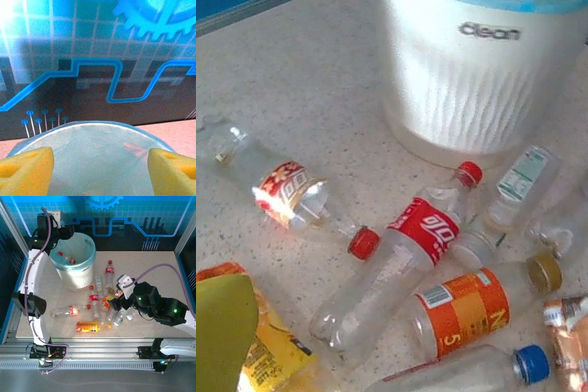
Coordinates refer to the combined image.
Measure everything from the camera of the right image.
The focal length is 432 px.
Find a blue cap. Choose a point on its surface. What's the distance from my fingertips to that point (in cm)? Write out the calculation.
Where the fingertips would meet: pixel (455, 296), depth ≈ 9.3 cm
Blue cap: pixel (531, 364), depth ≈ 37.7 cm
Forward = object depth - fingertip depth = 37.7 - 9.3 = 28.4 cm
Right of the fingertips ≈ 7.1 cm
Down from the fingertips ≈ 16.7 cm
Distance = √(forward² + right² + down²) = √(28.4² + 7.1² + 16.7²) = 33.7 cm
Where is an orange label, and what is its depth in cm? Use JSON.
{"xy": [464, 305], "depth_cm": 38.2}
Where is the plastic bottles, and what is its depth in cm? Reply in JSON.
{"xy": [416, 241], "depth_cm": 41.7}
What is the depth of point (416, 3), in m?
0.354
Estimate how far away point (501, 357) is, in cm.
37.8
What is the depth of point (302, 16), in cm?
69.1
